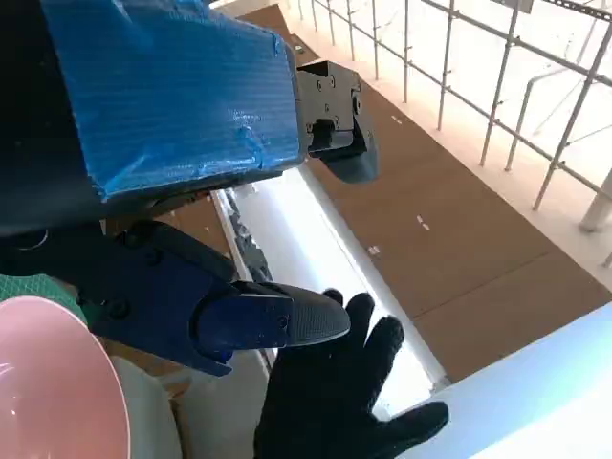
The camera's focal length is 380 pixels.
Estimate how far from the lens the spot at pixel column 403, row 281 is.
It's roughly 2.06m from the lens.
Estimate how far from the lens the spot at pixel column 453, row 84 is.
It's roughly 3.00m from the lens.
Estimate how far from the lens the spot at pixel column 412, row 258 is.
It's roughly 2.13m from the lens.
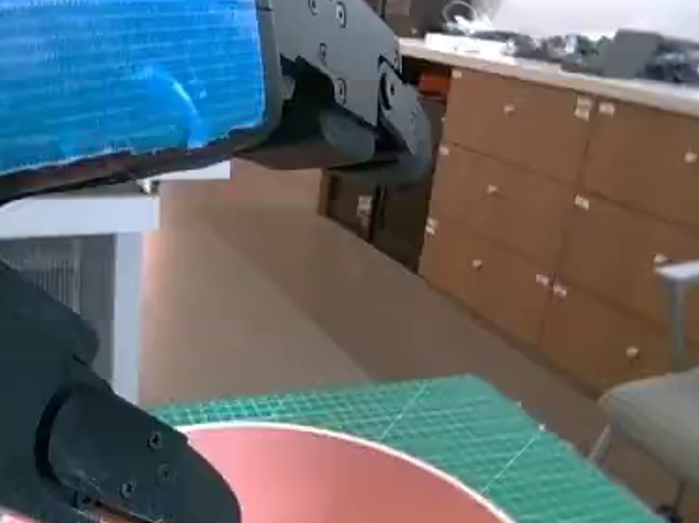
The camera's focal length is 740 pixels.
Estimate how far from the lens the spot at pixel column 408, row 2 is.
It's roughly 3.02m from the lens.
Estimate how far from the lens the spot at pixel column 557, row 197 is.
It's roughly 2.13m from the lens.
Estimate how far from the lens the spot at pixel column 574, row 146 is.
It's roughly 2.08m from the lens.
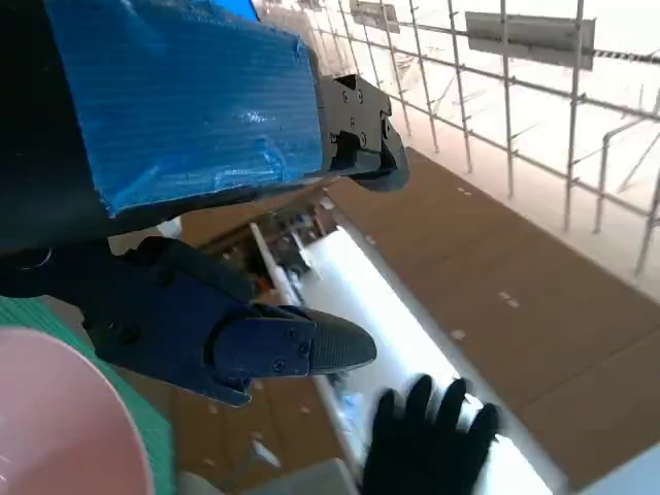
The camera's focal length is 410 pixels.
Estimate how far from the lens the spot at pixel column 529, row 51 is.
It's roughly 2.53m from the lens.
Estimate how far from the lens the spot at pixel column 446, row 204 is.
It's roughly 2.93m from the lens.
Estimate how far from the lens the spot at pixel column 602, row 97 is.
It's roughly 2.34m from the lens.
